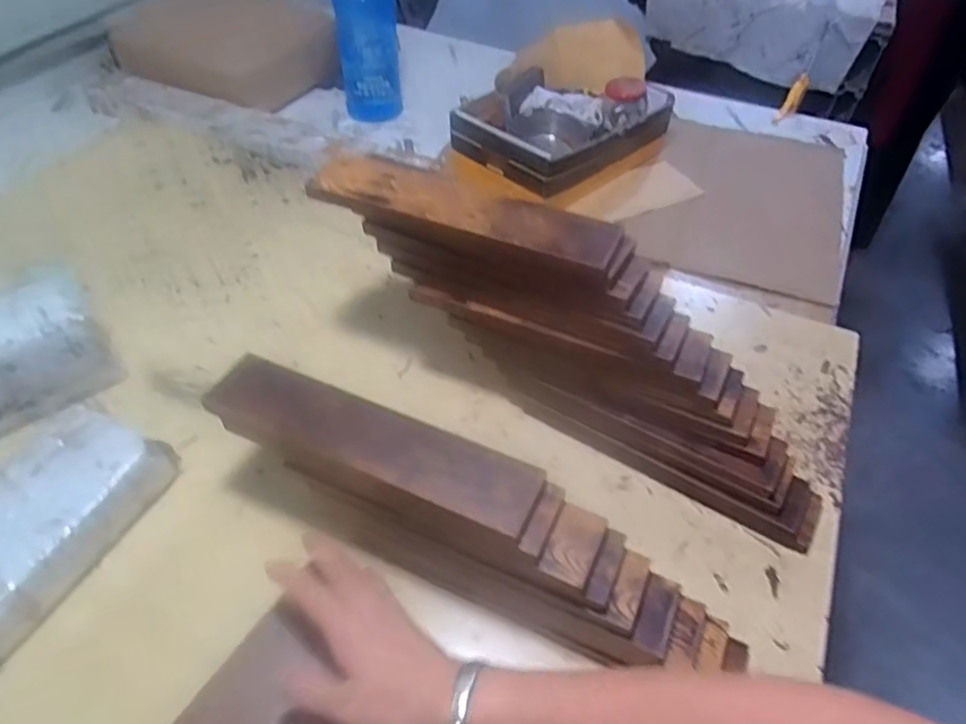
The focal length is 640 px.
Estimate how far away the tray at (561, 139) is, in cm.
100.1
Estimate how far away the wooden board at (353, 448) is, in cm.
49.7
